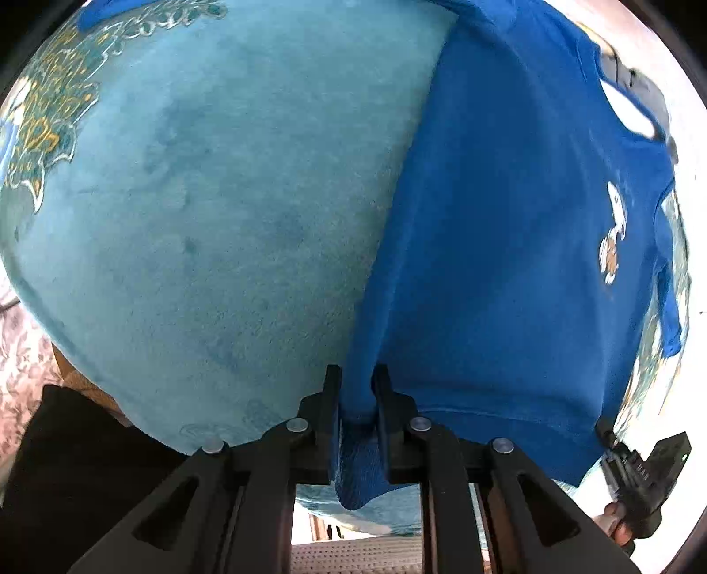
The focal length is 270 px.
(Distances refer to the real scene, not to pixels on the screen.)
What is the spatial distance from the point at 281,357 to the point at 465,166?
12.1cm

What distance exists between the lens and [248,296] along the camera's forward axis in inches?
4.28

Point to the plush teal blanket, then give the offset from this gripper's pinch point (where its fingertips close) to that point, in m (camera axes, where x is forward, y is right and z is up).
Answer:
(199, 212), offset (-0.035, -0.063, 0.073)

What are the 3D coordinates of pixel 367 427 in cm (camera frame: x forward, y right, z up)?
(9.8, 0.6, -4.7)

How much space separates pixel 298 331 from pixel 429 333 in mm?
62

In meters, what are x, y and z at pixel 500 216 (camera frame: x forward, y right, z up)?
(0.112, 0.072, 0.043)

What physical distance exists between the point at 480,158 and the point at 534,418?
0.16 metres

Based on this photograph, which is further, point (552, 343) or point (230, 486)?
point (552, 343)

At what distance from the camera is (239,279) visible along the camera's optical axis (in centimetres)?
10.6

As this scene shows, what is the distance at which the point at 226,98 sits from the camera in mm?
85

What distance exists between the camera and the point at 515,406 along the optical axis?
0.14 m

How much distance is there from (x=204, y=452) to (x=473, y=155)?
152 mm

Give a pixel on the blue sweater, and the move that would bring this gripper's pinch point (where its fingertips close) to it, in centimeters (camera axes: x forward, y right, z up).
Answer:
[508, 265], offset (-1.1, 7.9, 5.5)

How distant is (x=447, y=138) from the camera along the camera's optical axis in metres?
0.10

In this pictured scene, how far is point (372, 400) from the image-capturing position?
0.10 meters

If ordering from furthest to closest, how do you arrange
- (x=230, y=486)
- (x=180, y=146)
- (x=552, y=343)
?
(x=552, y=343)
(x=180, y=146)
(x=230, y=486)

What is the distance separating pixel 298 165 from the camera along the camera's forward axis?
99 mm

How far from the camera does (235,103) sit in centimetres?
8.6

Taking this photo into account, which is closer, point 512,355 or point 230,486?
point 230,486
